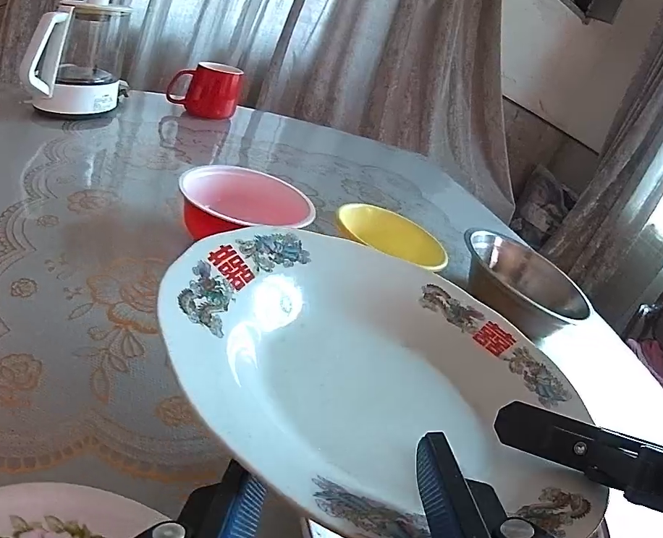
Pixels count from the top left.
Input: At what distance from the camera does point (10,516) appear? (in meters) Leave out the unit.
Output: 0.120
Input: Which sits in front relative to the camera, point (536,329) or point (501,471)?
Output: point (501,471)
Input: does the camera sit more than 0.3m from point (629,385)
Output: Yes.
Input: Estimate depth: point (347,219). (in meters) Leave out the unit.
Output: 0.437
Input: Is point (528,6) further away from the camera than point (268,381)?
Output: Yes.
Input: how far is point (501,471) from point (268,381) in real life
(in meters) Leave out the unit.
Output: 0.107
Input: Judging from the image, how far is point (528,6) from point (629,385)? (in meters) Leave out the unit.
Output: 2.398
